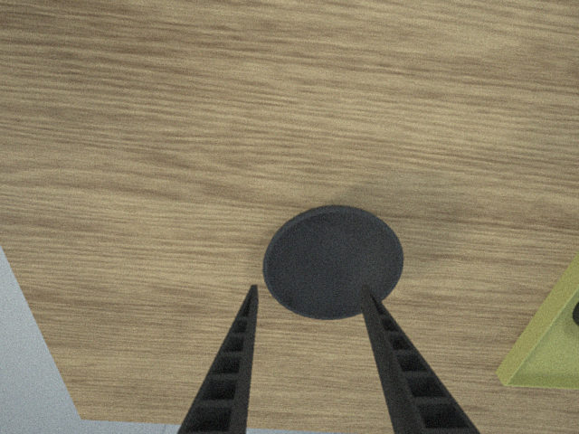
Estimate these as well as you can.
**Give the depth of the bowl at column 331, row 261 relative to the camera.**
21.0 centimeters.

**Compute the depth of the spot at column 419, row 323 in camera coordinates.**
24.7 centimeters.

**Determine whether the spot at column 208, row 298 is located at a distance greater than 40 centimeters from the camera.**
No.

